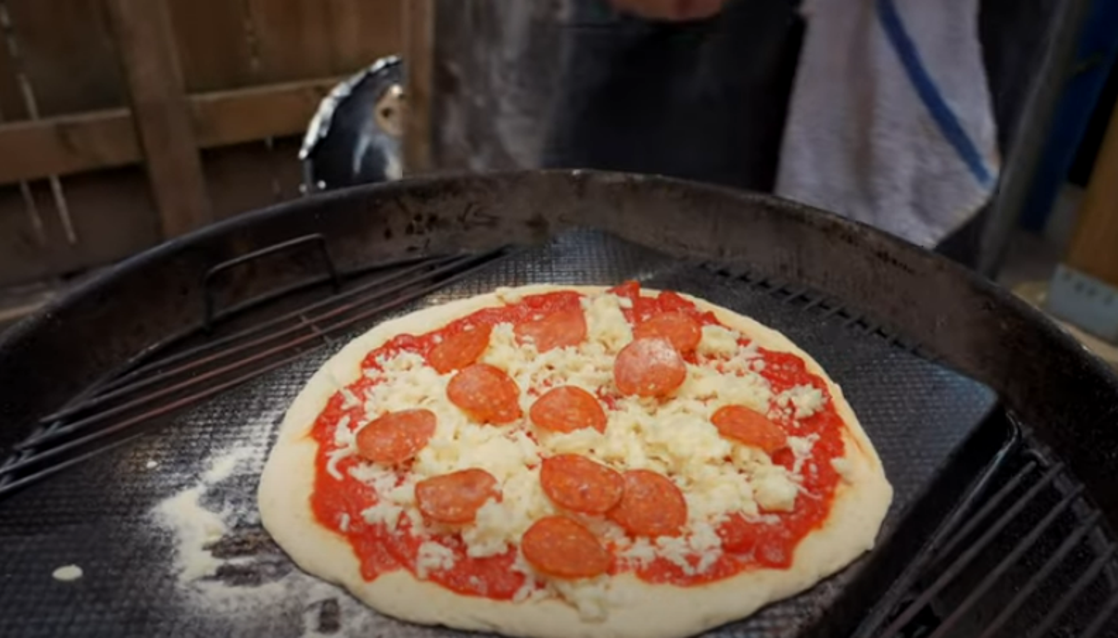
Query: What is the depth value of the pepperoni slice at (563, 549)?
A. 94 cm
B. 40 cm
C. 26 cm
D. 61 cm
Result: D.
Query: Longest side of the red tomato sauce — how long?
A. 99 cm
B. 25 cm
C. 50 cm
Result: B.
Query: Looking at this photo, what's the depth of the grate handle?
A. 149 cm
B. 292 cm
C. 76 cm
D. 39 cm
Result: C.
